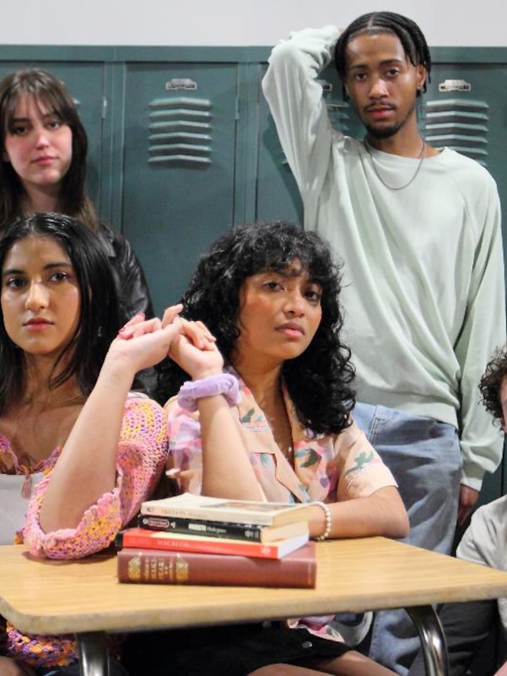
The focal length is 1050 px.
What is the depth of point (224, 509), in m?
1.59
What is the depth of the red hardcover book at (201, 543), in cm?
155.7
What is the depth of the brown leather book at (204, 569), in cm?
152.7
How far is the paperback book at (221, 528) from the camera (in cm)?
157.8
